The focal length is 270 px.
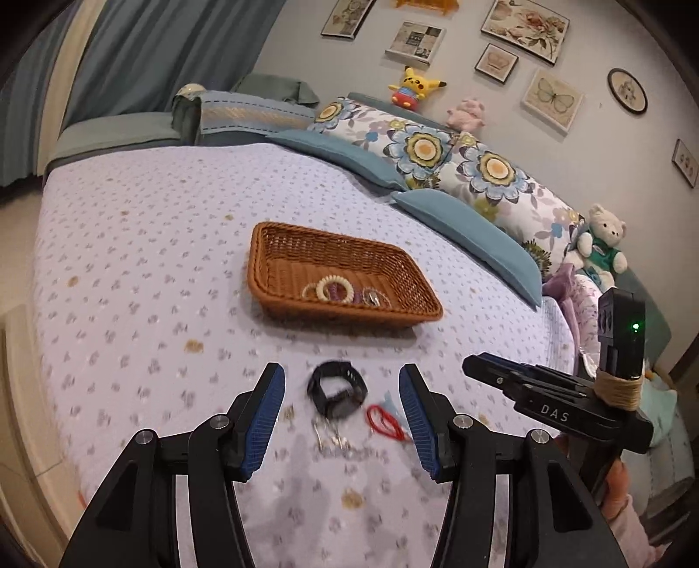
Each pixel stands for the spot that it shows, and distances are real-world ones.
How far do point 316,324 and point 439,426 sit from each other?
307mm

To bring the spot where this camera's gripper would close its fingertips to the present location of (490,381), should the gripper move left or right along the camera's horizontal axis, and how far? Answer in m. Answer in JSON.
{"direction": "right", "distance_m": 0.118}

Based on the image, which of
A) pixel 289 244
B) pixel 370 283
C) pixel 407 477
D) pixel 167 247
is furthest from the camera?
pixel 370 283

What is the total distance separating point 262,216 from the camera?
0.547 m

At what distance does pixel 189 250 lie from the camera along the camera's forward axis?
0.378 meters

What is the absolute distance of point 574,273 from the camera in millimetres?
759

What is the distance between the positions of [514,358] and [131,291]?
0.707 m

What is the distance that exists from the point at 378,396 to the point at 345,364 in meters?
0.061

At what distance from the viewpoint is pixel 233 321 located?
31.4 centimetres

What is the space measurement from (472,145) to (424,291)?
3.046 ft

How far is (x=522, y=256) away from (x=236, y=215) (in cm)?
89.7

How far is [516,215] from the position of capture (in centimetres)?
85.8

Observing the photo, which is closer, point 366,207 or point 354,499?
point 354,499

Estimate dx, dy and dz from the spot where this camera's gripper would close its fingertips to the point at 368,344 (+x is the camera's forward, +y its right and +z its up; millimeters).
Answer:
(252, 34, -32)

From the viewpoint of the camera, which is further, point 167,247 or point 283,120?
point 283,120

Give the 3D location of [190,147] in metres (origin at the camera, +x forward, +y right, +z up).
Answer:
(0.781, -0.583, 0.573)

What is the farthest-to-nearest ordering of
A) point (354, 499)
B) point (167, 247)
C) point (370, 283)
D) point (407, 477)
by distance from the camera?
point (370, 283)
point (167, 247)
point (407, 477)
point (354, 499)

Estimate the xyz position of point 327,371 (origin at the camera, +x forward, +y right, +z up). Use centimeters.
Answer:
(30.1, -1.9, -8.3)

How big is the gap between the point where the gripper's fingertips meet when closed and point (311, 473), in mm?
152

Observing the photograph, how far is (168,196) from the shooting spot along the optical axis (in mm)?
473

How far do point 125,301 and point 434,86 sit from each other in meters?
1.594

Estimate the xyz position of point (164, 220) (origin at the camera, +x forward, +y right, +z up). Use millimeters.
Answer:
(405, -335, 145)

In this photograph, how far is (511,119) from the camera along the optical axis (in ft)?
3.089

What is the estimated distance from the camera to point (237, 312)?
329 millimetres

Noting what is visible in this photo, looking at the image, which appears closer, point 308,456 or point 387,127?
point 308,456

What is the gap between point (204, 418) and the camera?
0.684 ft

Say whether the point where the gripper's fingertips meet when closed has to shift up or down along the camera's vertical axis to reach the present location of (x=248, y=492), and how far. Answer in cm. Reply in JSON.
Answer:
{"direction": "down", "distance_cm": 12.9}
